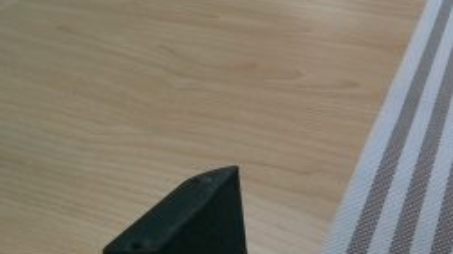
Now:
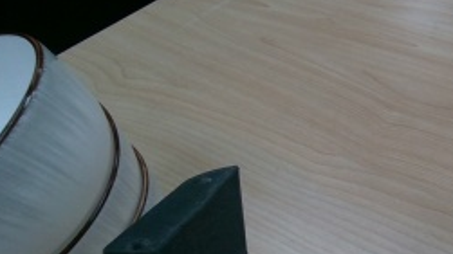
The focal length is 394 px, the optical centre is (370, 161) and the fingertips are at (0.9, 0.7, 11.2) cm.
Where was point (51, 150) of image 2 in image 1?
out of view
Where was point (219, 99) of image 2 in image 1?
[2, 90]
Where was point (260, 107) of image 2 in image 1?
[48, 91]
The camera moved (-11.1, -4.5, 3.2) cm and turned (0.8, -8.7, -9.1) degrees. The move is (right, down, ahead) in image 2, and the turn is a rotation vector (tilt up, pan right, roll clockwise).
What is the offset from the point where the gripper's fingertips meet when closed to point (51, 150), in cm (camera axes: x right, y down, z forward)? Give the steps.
Match in image 1: out of view, so can't triangulate
Depth by eye ≈ 13.1 cm
Right of the camera ≈ -10.8 cm
Down from the camera ≈ -0.4 cm
From the fingertips = (right, down, depth) - fingertips = (-10.8, -0.4, 13.1) - (0.9, 0.7, 11.2) = (-11.7, -1.1, 1.9) cm
Between the fingers? no
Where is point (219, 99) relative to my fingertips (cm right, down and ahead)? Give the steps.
Match in image 1: (2, 90)
Lens distortion: small
Without the rotation = (2, 90) rotated by (-0.8, 8.7, 9.1) degrees = (114, 57)
Shift in x = 114 - 219 = -105 px
Pixels from centre = 114 - 370 = -256 px
Depth = (focal length · move right - pixels from centre · move ahead) / shift = (394 · (-11.1) - (-256) · 3.2) / (-105) = (-4373.4 - (-819.2)) / (-105) = -3554.2 / (-105) = 33.8 cm
Right of the camera = (x - centre x) · depth / focal length = (219 - 370) · 33.8 / 394 = -13.0 cm
Down from the camera = (y - centre y) · depth / focal length = (99 - 161) · 33.8 / 394 = -5.3 cm
From the fingertips = (right, down, depth) - fingertips = (-13.0, -5.3, 33.8) - (0.9, 0.7, 11.2) = (-13.9, -6.0, 22.6) cm
Between the fingers? no
